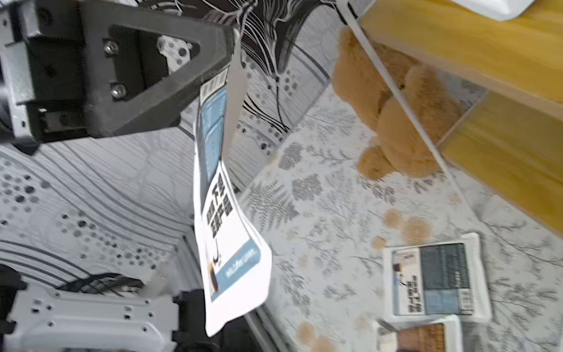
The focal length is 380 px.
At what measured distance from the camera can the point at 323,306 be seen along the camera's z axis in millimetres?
576

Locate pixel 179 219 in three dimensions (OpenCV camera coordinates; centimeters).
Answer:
(-23.6, 9.1, 85.2)

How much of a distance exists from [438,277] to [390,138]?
177 millimetres

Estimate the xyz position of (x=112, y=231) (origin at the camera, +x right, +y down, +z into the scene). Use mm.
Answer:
(-360, 108, 783)

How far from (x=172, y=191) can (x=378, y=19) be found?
647 millimetres

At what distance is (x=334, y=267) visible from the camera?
596 millimetres

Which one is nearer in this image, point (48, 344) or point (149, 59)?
point (149, 59)

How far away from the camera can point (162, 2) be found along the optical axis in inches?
25.15

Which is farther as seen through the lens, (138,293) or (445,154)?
(138,293)

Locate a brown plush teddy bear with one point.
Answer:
(389, 105)

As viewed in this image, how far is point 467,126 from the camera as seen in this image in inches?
14.99

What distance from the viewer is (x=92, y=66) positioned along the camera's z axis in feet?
0.628

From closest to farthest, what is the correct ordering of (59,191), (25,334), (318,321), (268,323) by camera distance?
1. (25,334)
2. (318,321)
3. (268,323)
4. (59,191)

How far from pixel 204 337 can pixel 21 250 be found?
43.8 centimetres

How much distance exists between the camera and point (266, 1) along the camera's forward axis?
73.5 cm

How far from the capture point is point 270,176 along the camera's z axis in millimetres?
782

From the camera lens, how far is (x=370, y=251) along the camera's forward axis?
57.2cm

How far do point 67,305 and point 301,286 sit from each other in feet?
1.093
